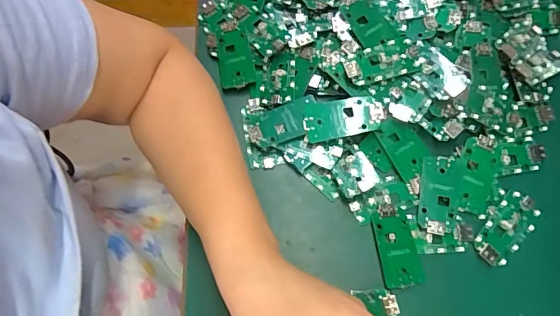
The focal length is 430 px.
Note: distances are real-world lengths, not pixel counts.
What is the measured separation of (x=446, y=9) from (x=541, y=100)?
11.4cm

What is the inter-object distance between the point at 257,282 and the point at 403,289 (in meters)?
0.143

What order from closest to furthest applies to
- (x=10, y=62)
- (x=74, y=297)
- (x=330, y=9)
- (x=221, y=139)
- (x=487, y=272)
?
(x=10, y=62) → (x=74, y=297) → (x=221, y=139) → (x=487, y=272) → (x=330, y=9)

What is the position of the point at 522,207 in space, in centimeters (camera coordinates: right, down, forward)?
(19.4, 4.0, 34.1)

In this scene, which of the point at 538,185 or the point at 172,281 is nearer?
the point at 538,185

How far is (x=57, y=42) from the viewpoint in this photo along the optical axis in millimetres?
234

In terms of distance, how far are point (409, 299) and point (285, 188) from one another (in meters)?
0.128

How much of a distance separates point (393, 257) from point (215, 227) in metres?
0.148

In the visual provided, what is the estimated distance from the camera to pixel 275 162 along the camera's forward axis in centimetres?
36.1

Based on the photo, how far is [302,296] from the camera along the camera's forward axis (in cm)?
22.8

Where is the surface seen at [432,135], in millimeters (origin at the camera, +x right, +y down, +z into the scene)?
(128, -19, 357)

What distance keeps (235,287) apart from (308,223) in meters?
0.125

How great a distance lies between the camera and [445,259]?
331 mm

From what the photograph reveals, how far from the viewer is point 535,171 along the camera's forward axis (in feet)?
1.167

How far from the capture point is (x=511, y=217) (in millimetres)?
338

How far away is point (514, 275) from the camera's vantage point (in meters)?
0.327

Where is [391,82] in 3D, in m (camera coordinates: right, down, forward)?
(0.093, -0.063, 0.356)

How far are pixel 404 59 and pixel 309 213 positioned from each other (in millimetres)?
151

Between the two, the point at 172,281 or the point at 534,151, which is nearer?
the point at 534,151

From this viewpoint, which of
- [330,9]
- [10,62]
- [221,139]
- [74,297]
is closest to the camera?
[10,62]

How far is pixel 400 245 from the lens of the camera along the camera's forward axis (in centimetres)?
33.4

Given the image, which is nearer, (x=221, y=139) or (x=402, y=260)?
(x=221, y=139)

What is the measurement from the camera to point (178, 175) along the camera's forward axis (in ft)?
0.965
